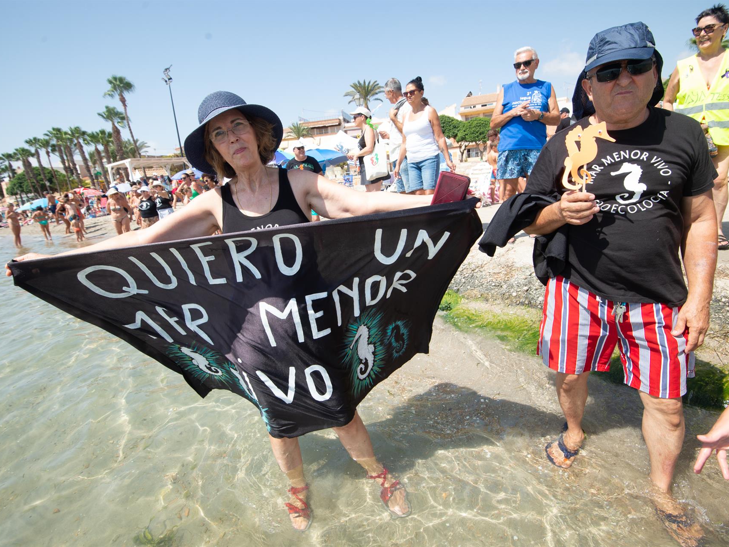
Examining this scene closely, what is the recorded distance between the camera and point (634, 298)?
1.86 m

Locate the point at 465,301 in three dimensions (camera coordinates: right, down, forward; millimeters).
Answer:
(1193, 331, 4752)

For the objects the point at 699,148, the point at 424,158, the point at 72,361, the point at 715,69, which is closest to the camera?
the point at 699,148

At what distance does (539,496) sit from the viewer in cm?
232

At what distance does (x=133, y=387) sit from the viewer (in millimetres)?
4077

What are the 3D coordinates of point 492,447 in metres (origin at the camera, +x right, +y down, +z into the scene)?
(0.86, 1.18, 2.71)

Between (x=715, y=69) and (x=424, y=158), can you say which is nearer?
(x=715, y=69)

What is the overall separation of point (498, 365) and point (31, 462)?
154 inches

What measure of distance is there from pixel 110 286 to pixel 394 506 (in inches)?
78.7

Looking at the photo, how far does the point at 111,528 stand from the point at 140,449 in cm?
71

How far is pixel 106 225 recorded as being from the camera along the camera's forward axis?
2444 centimetres

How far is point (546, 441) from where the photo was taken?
8.79 ft

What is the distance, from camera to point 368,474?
2.55m

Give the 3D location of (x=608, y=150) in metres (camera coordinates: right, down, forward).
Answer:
(1.10, -0.56, 1.81)

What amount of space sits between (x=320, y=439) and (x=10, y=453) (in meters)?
2.59

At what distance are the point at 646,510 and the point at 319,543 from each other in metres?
1.78

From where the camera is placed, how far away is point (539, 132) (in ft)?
15.3

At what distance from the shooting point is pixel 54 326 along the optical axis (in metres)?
6.03

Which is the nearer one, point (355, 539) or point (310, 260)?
point (310, 260)

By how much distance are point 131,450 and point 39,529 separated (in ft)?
2.27

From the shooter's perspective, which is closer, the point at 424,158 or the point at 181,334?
the point at 181,334

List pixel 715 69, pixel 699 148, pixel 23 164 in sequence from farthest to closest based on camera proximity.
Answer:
pixel 23 164
pixel 715 69
pixel 699 148

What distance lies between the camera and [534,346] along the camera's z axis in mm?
3703
